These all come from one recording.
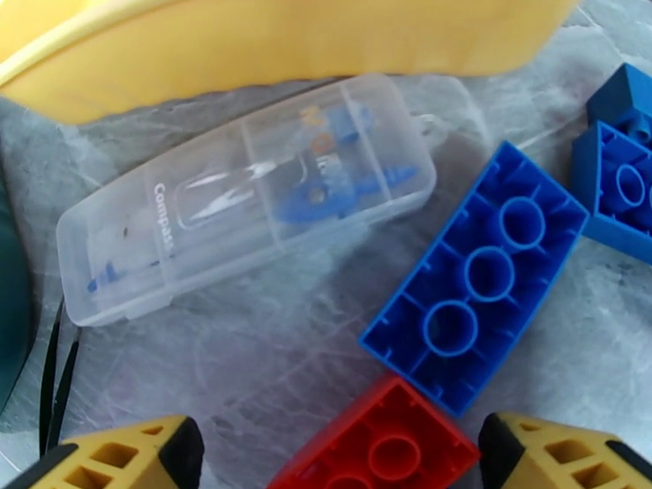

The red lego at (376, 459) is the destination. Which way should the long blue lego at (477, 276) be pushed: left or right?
left
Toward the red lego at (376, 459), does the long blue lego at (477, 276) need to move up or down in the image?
down
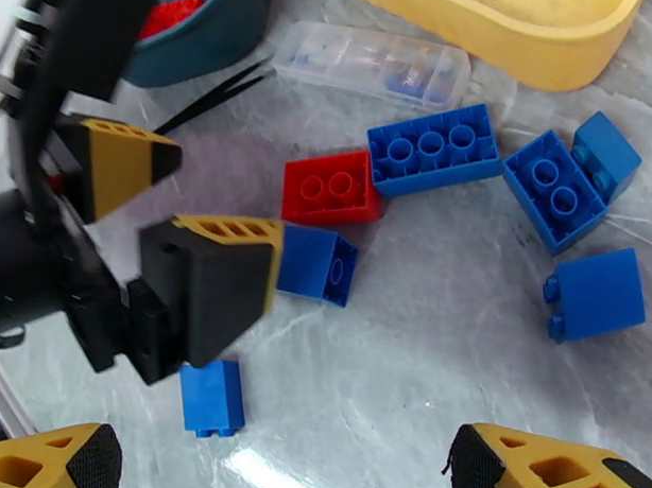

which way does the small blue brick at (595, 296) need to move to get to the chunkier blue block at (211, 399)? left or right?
left
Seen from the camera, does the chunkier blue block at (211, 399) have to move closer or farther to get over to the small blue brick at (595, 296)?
closer
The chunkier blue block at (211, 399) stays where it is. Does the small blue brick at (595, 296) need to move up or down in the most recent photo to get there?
down
